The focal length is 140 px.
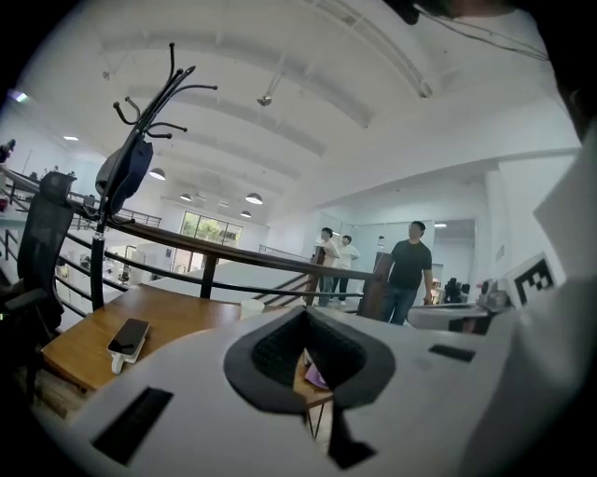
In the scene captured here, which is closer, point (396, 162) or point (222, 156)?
point (396, 162)

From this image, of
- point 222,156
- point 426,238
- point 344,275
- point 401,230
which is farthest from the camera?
point 222,156

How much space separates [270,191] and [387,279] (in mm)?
4997

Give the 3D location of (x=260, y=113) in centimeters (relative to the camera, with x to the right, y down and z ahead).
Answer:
(-86.8, -275.1, 242.5)

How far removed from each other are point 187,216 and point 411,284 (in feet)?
24.30

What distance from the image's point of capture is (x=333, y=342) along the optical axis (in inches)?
2.77

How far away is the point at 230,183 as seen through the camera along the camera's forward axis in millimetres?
5065

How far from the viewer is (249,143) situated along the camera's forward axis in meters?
3.36

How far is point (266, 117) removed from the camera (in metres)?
2.54

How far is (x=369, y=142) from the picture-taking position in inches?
78.77

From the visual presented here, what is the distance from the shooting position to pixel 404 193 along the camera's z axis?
2999 mm

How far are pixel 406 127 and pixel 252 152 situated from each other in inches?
151.20

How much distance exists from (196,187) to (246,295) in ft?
18.69

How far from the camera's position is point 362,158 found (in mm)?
2085

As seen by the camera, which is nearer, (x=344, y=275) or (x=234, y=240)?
(x=344, y=275)

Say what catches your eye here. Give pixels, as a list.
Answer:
- purple cloth [317, 377]

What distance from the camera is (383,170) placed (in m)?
1.66

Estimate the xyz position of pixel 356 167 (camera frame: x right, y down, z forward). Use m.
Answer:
(0.965, -1.212, 2.158)
